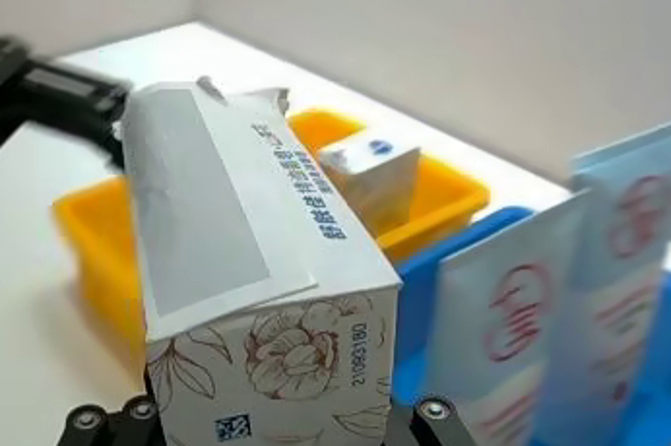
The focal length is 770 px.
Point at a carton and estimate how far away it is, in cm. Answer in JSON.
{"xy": [268, 286], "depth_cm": 11.6}
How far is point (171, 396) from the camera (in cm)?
12.0
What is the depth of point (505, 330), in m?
0.29
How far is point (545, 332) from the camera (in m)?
0.31
